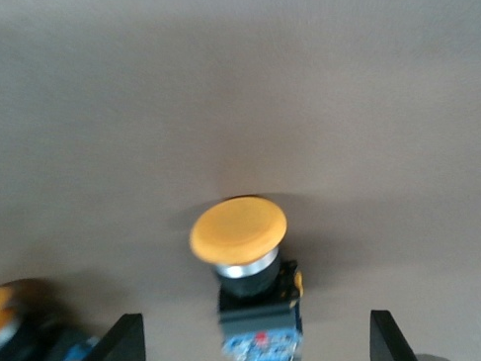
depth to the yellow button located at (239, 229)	154 mm
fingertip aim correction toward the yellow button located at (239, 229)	left: 7 mm; up: 41 mm
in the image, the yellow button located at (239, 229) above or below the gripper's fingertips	above
